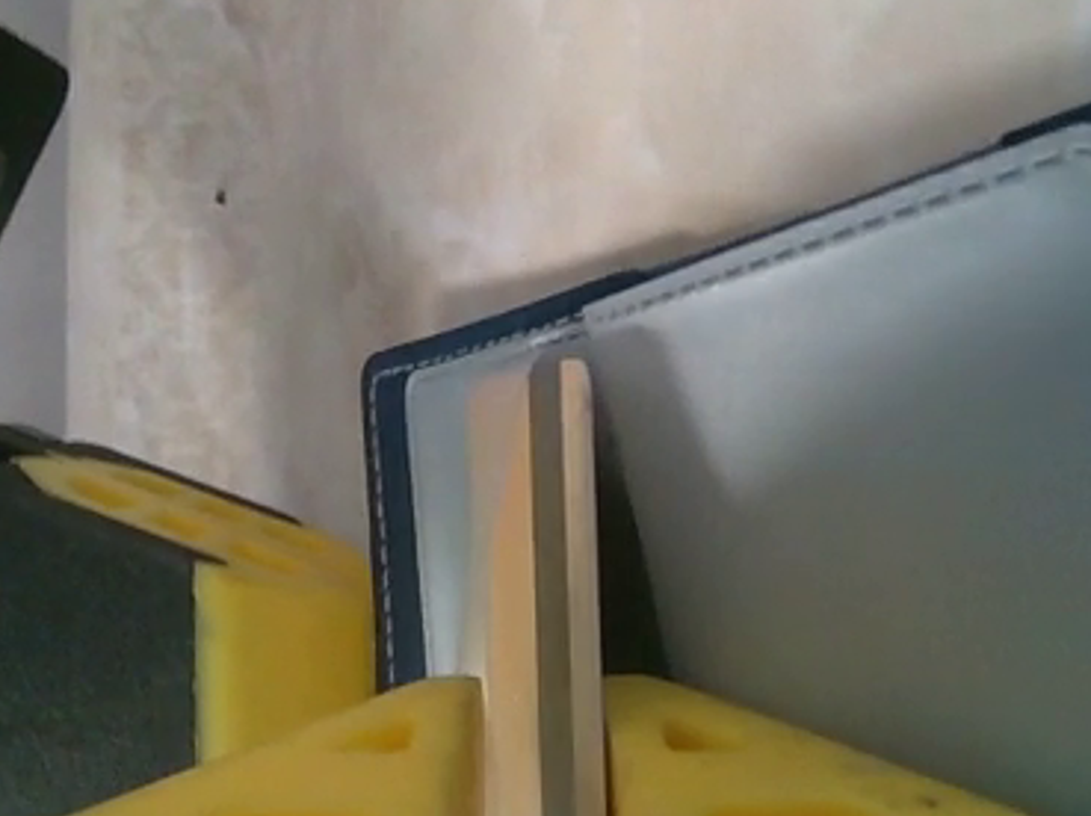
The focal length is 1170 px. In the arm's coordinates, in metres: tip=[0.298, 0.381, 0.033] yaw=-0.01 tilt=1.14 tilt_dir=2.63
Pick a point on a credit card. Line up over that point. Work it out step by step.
Credit card: at (563, 518)
Going straight down, the gripper lands at: (767, 688)
Offset right in the image ≈ 0.001 m
Offset up in the image ≈ 0.018 m
Image right, in the arm's axes = (cos(yaw), sin(yaw)) = (cos(-0.01), sin(-0.01)) = (1.000, -0.010)
Image up, in the arm's axes = (-sin(yaw), cos(yaw)) = (0.010, 1.000)
Move = offset right × image right + offset up × image up = 0.001 × (1.000, -0.010) + 0.018 × (0.010, 1.000) = (0.001, 0.018) m
Goal = tip + move = (0.298, 0.381) + (0.001, 0.018) = (0.299, 0.399) m
Distance to move = √(0.001² + 0.018²) = 0.018 m
Lined up before moving (within 0.02 m)? 0.018 < 0.02, so yes
